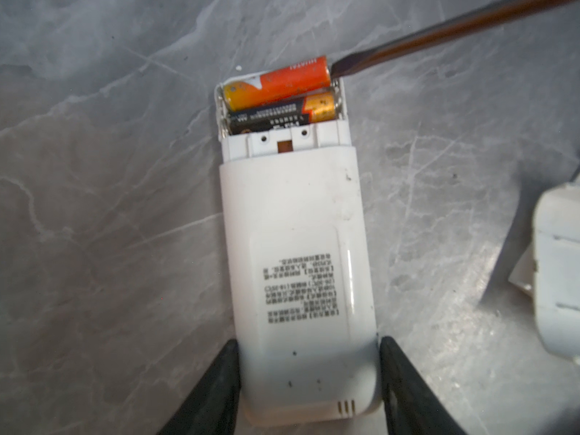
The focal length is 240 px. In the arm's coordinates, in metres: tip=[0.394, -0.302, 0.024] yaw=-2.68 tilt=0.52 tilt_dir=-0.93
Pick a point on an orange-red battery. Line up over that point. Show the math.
Orange-red battery: pixel (302, 77)
Where the gripper would land: (309, 354)
Gap right in the picture ≈ -0.002 m
Gap up in the picture ≈ 0.101 m
Picture right, in the arm's axes = (cos(yaw), sin(yaw)) = (cos(-2.68), sin(-2.68)) = (-0.895, -0.445)
Picture up, in the arm's axes = (-sin(yaw), cos(yaw)) = (0.445, -0.895)
Move = gap right * picture right + gap up * picture up = -0.002 * (-0.895, -0.445) + 0.101 * (0.445, -0.895) = (0.047, -0.090) m
New position = tip + move = (0.394, -0.302) + (0.047, -0.090) = (0.441, -0.392) m
Length of the move = sqrt(0.047^2 + (-0.090)^2) = 0.102 m
Lined up before the move (within 0.02 m)? 0.102 >= 0.02, so no
